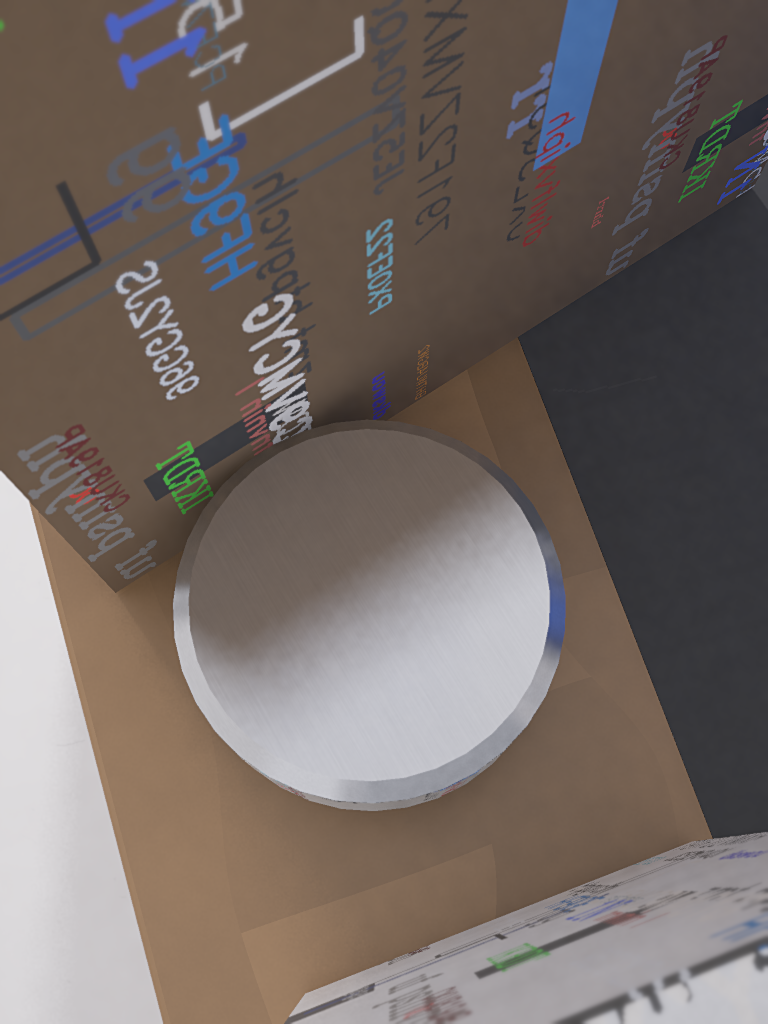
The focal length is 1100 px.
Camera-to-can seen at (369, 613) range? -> 23.2 cm
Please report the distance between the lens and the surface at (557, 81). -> 19.3 cm
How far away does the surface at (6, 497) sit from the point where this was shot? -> 99.6 cm
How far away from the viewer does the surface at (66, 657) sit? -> 94.9 cm
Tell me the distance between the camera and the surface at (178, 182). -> 15.3 cm
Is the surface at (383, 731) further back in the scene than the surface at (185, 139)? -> yep
